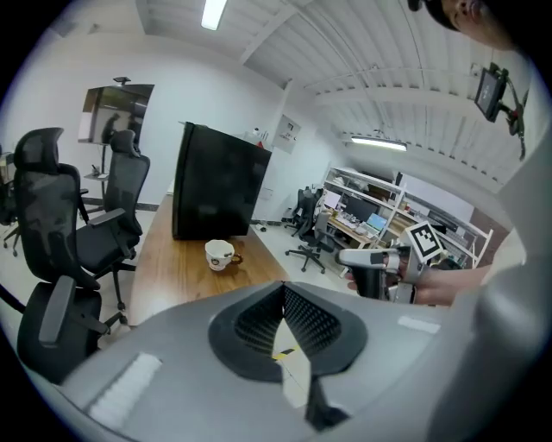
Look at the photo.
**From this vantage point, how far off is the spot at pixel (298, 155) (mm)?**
Approx. 2542 mm

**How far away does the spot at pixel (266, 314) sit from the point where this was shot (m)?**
Approx. 0.084 m

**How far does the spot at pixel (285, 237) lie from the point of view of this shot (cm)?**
Approx. 262.3 cm

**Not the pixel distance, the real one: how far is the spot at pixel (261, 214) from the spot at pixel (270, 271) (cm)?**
Approx. 216.2 cm

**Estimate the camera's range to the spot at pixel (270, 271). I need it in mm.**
Approx. 563 mm

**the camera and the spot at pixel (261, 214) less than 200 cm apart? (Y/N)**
N

